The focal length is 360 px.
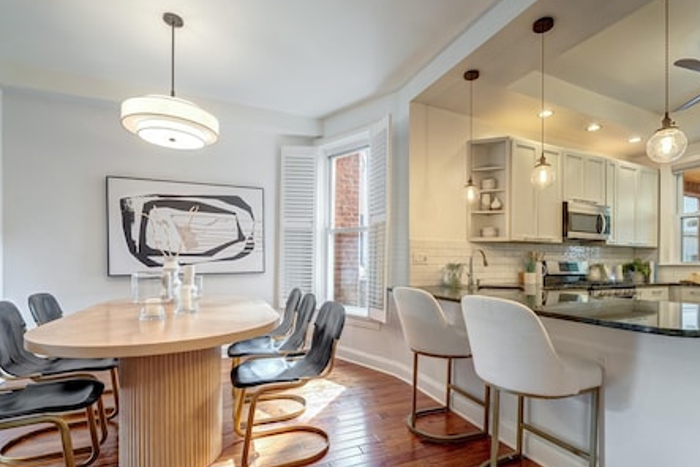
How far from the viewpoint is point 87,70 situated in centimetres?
365

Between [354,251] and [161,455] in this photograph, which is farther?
[354,251]

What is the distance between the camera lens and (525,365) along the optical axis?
1.40 m

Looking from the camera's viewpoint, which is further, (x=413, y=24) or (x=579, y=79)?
(x=579, y=79)

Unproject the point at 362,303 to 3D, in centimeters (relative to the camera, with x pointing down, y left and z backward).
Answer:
(81, -18, -393)

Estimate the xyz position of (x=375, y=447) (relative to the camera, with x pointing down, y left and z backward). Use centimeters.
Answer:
(131, -17, -205)

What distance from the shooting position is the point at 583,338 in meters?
1.65

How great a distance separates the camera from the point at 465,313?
1.67 metres

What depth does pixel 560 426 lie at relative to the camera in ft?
5.58

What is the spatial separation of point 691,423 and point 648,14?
2.56 m

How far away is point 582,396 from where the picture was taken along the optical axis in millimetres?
1605

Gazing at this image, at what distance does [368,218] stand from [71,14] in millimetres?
2742

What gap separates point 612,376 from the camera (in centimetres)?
151

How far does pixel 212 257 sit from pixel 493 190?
10.4 ft

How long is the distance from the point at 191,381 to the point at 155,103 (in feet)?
5.27

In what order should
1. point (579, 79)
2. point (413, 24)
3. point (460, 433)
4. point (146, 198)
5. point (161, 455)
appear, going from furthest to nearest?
1. point (146, 198)
2. point (579, 79)
3. point (413, 24)
4. point (460, 433)
5. point (161, 455)

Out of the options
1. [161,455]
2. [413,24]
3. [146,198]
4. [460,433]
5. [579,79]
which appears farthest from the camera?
[146,198]

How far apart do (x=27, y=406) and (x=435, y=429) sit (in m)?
2.16

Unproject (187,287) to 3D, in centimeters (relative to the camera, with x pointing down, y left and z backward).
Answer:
(35, 98, -228)

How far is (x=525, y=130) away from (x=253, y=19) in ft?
9.81

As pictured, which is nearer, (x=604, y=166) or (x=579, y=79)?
(x=579, y=79)

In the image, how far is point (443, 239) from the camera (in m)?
3.46

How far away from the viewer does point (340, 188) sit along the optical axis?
4359 mm
